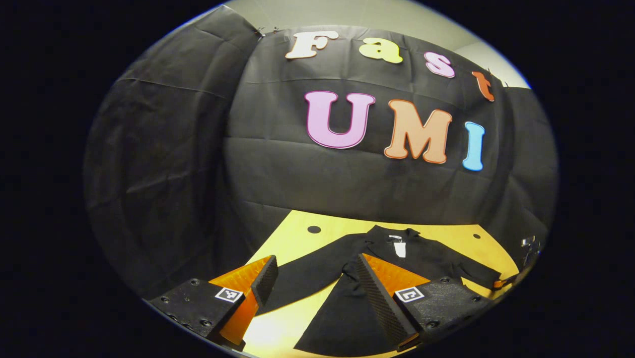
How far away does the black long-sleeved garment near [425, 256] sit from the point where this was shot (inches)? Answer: 14.5 inches
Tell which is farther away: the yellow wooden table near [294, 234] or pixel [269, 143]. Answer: pixel [269, 143]
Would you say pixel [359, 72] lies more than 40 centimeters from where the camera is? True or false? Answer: true
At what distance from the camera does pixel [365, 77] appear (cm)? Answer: 58.9 centimeters
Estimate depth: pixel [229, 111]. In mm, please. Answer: 697 millimeters
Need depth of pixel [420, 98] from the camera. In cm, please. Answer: 55.2 centimeters
